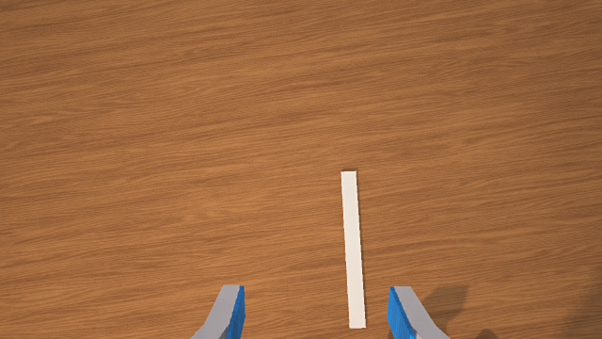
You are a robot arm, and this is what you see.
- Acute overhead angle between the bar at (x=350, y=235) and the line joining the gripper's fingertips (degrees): 87°
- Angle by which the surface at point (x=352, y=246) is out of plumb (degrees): 90°
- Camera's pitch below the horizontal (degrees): 81°
